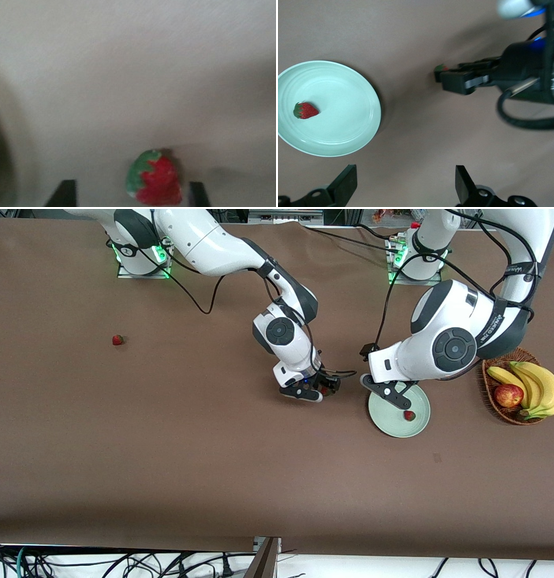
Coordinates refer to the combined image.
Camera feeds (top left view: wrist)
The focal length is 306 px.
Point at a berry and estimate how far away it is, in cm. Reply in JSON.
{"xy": [154, 179], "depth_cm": 17.2}
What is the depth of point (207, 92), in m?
0.17
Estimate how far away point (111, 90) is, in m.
0.19
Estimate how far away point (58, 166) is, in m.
0.23
